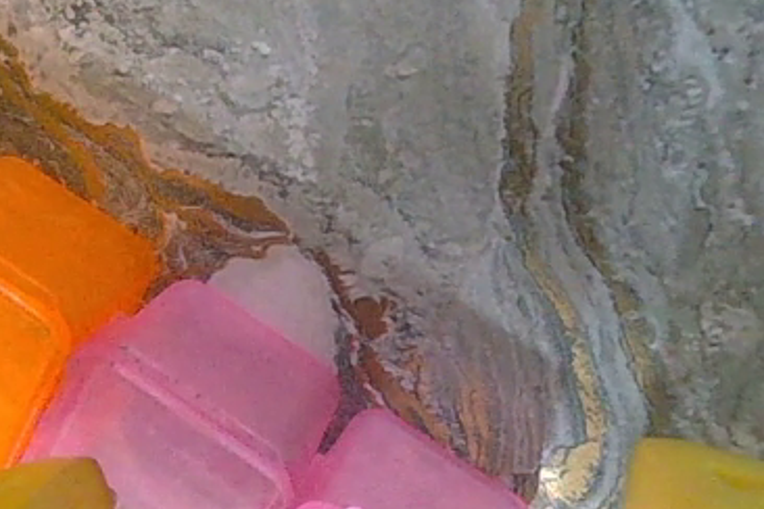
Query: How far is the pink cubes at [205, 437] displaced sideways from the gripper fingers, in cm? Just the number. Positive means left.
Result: 1.7
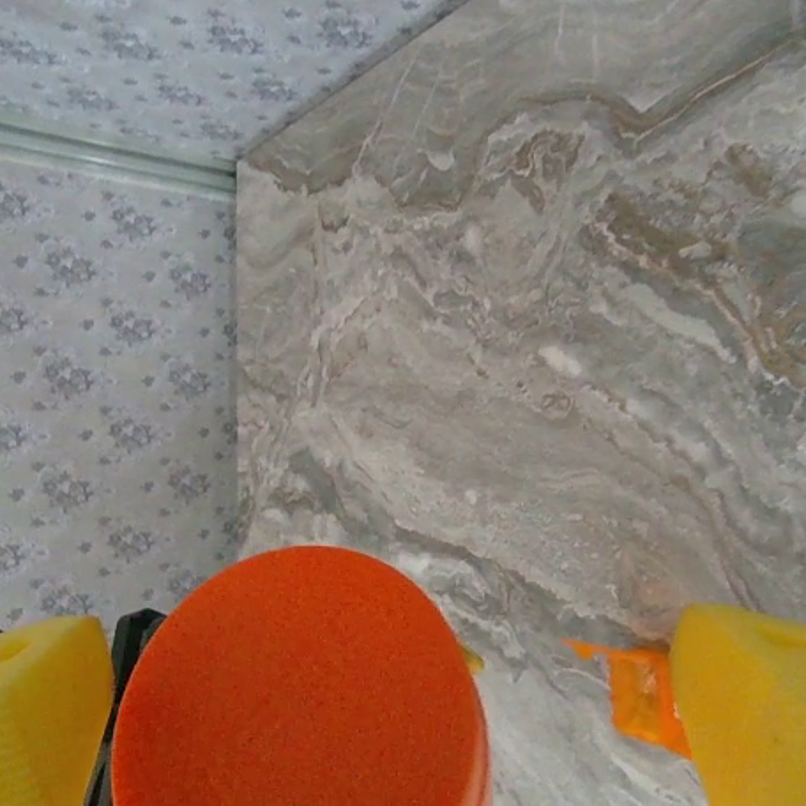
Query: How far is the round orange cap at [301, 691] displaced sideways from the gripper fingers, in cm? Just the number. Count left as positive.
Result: 1.2
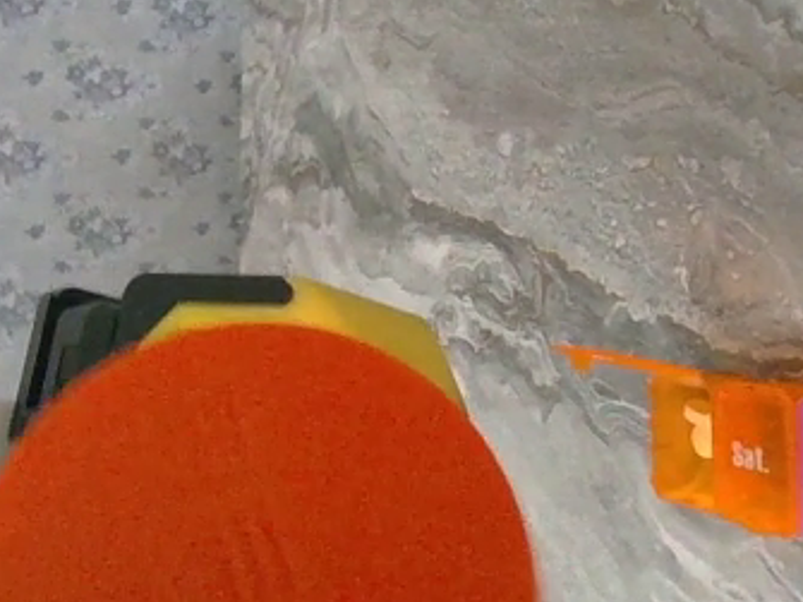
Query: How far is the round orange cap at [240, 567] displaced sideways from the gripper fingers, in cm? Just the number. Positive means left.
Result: 1.5
